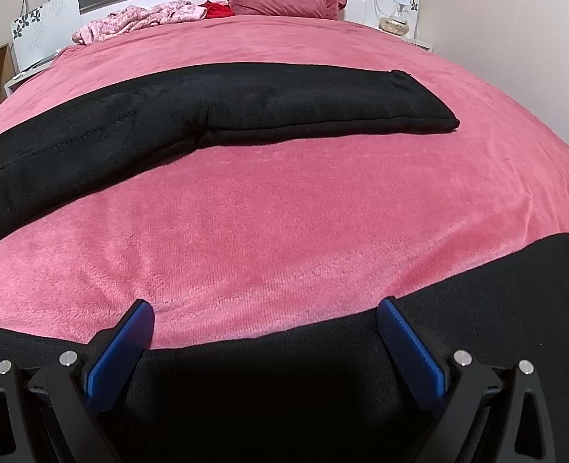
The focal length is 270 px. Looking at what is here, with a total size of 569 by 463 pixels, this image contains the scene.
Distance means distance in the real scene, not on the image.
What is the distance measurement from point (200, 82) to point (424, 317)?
227mm

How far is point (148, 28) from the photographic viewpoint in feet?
2.457

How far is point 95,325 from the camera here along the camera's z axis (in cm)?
8.4

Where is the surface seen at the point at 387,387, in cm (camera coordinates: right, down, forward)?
(3.8, 5.6, 8.0)

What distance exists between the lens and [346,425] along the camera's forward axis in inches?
2.76

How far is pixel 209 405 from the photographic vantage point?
71 millimetres

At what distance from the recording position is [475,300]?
103 millimetres

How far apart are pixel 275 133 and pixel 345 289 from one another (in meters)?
0.113

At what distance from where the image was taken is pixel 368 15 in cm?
138.3

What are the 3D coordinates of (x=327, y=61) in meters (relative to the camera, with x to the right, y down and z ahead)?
(0.071, -0.258, 0.346)

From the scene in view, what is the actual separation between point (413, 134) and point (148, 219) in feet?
0.716

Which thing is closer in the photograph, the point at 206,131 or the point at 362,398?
the point at 362,398

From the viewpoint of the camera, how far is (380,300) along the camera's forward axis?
4.14 inches

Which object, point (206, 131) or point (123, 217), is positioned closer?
point (123, 217)

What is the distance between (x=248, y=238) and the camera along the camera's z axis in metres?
0.120

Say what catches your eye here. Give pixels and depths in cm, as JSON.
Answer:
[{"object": "pink bed", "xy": [286, 213], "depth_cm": 13.2}]

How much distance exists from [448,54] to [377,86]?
6.253 ft

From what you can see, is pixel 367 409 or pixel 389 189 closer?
pixel 367 409
